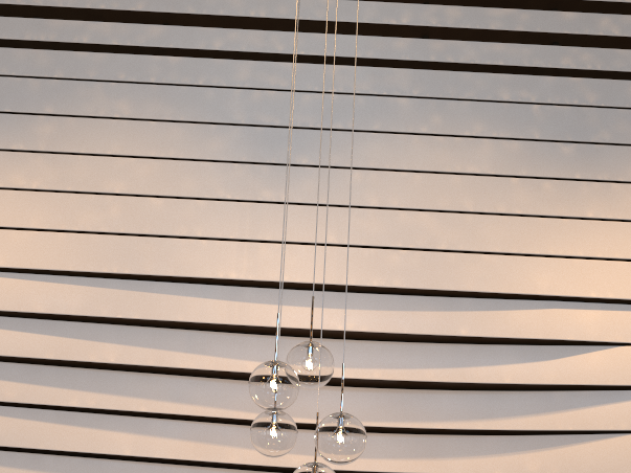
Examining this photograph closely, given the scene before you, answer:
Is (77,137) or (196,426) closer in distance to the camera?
(196,426)

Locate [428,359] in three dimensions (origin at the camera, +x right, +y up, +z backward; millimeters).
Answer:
(475, -512, -3847)

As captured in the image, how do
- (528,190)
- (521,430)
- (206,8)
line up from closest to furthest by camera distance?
(521,430)
(528,190)
(206,8)

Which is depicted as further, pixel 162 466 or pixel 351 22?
pixel 351 22

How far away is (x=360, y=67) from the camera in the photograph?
168 inches

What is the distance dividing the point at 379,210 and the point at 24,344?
158cm

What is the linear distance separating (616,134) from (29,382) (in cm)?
273

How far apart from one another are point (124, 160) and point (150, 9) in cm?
75

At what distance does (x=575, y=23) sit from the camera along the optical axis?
14.4 feet

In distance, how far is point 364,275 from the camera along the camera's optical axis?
386cm

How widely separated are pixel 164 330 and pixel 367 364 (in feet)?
2.83

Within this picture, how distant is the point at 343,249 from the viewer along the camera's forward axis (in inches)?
154

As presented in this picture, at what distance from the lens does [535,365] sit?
3805mm

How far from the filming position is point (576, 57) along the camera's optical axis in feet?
14.2

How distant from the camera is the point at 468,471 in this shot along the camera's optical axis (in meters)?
3.78

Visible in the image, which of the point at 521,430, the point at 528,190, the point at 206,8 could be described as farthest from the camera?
the point at 206,8

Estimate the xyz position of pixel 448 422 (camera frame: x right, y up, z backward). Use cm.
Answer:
(56, -77, -382)

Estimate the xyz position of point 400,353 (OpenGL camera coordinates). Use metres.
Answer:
(0.36, -0.49, -3.86)

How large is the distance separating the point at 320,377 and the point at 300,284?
851 mm

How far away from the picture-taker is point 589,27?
438 cm

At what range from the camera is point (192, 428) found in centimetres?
383

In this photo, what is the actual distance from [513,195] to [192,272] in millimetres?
1402
